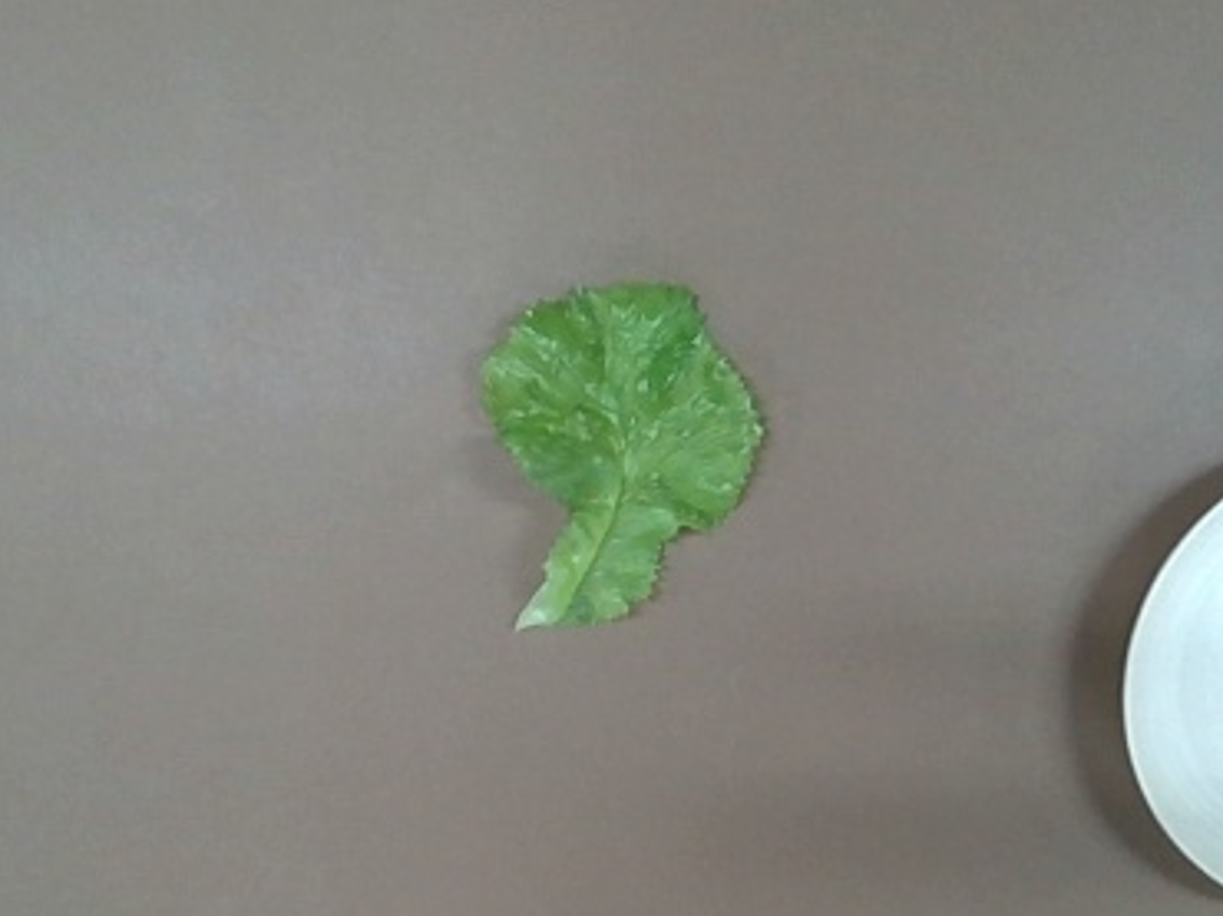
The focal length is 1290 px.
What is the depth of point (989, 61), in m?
0.574
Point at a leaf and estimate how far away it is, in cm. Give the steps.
Position in the image: (616, 401)
Edge pixels: (604, 290), (649, 594)
Size in pixels = sqrt((649 - 604)^2 + (594 - 290)^2) = 307 px
True size: about 14.1 cm
Depth = focal length * true size / size in pixels = 1290 * 14.1 / 307 = 59.2 cm
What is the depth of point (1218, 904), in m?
0.632
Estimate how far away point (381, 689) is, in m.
0.622
